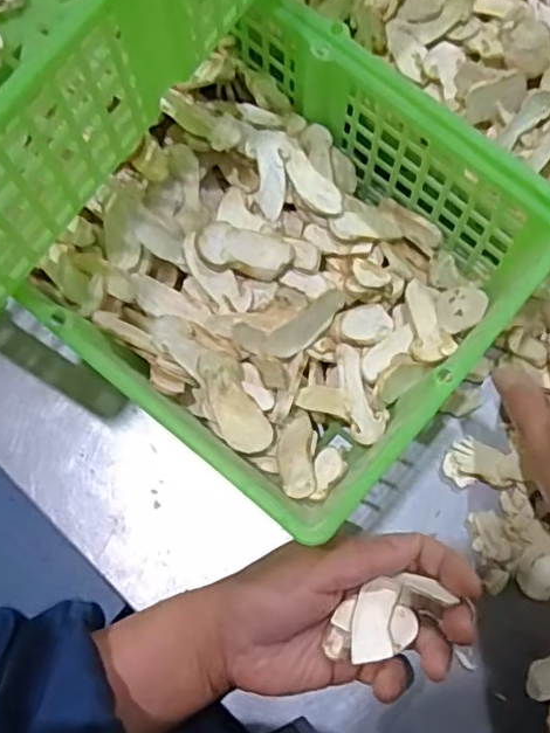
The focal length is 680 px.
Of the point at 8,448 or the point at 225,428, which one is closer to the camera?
the point at 225,428

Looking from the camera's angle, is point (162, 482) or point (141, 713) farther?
point (162, 482)

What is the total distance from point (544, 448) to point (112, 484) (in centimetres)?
25.9

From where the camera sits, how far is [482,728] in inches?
14.73

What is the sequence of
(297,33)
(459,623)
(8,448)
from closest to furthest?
(459,623)
(297,33)
(8,448)

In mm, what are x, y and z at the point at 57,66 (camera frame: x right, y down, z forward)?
(-82, -114, 276)

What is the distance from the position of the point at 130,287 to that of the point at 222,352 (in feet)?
0.204

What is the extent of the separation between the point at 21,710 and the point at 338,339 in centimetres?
25.4

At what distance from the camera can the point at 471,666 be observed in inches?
14.94

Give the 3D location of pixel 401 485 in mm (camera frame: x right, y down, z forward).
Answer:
(80, 76, 417)

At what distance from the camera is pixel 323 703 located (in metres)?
0.389

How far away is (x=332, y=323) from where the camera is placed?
406 millimetres

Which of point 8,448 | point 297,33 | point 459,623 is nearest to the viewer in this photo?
point 459,623

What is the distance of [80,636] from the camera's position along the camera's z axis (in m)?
0.345

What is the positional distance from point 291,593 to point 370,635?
0.049m

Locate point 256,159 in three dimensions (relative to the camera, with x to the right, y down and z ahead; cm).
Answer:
(-0.9, -11.9, 40.4)

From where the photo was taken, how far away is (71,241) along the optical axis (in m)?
0.393

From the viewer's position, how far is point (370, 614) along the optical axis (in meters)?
0.351

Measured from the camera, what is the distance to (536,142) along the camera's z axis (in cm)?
40.4

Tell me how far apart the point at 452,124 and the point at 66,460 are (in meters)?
0.301

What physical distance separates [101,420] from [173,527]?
83 millimetres

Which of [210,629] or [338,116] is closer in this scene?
[210,629]

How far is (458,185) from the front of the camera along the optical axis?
0.378m
